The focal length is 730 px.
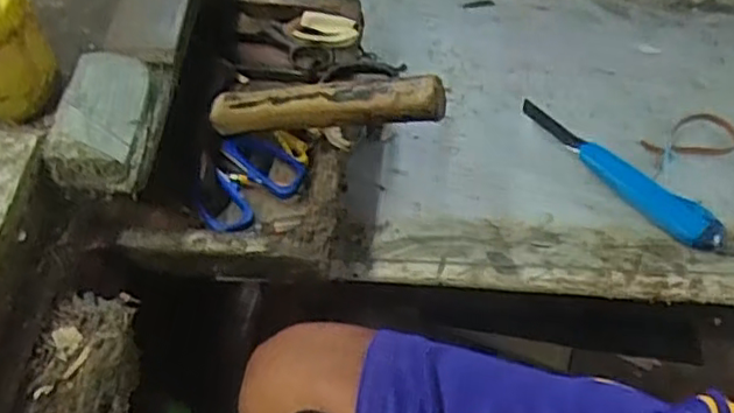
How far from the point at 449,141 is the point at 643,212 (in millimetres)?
191

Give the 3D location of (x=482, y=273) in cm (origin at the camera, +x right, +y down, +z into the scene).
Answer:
(9.9, 5.7, 62.2)

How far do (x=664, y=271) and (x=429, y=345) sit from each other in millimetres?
244

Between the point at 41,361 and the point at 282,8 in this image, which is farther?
the point at 282,8

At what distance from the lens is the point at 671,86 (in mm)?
763

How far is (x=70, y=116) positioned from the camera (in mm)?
500

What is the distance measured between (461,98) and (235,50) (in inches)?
9.08

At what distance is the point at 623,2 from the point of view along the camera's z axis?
0.844 m

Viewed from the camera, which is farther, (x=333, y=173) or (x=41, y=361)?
(x=333, y=173)

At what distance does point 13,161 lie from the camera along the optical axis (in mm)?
460

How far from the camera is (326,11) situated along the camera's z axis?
699 mm

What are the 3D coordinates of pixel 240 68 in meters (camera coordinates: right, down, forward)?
(-0.118, -0.129, 0.681)

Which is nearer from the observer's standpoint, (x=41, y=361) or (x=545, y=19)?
(x=41, y=361)

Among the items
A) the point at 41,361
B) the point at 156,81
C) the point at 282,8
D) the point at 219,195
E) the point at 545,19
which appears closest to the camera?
the point at 41,361

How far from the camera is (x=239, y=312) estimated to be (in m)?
0.925

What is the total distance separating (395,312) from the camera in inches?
35.37

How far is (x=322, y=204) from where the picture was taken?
561 mm

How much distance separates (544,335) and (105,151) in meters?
0.604

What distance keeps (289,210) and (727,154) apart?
1.394ft

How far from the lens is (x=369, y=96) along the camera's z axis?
22.14 inches

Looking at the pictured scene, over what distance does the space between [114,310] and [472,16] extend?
1.721 feet

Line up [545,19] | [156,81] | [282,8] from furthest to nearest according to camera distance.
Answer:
[545,19]
[282,8]
[156,81]

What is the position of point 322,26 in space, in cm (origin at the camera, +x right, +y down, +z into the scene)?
(-4.2, -16.9, 68.6)
